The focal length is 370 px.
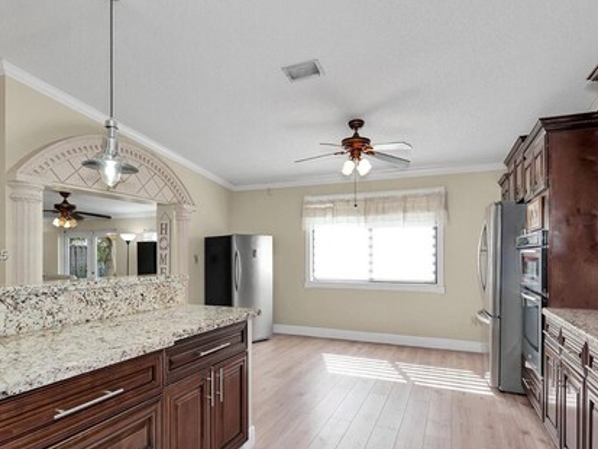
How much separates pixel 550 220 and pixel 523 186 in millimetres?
1003

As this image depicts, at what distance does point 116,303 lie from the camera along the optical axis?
2.02m

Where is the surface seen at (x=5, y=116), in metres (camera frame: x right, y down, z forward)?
(-2.28, -0.82, 2.83)

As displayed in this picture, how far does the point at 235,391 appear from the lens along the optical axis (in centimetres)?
213

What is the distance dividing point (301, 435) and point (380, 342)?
9.76ft

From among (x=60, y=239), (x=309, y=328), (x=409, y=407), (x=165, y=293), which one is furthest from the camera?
(x=60, y=239)

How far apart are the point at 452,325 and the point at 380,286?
109 cm

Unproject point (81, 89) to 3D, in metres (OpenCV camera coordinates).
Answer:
(-1.84, -1.12, 3.13)

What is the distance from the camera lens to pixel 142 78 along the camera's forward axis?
2907 mm

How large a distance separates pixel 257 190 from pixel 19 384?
528 cm

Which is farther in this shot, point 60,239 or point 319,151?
point 60,239

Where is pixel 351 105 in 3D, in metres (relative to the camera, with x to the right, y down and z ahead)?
(0.43, -1.00, 3.25)

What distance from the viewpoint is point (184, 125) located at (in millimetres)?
3788

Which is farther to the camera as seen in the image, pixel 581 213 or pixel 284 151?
pixel 284 151

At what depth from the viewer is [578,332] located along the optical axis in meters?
1.86

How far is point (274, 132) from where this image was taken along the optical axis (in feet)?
12.8

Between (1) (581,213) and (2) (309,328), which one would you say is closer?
(1) (581,213)

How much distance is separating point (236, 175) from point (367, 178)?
1.97 metres

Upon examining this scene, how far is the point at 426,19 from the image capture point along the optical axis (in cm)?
219

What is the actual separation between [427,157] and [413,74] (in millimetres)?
2108

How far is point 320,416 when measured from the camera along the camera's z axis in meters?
2.82

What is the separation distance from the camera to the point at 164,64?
8.86ft

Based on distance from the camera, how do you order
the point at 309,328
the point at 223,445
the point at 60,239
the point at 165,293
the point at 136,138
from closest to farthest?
the point at 223,445
the point at 165,293
the point at 136,138
the point at 309,328
the point at 60,239
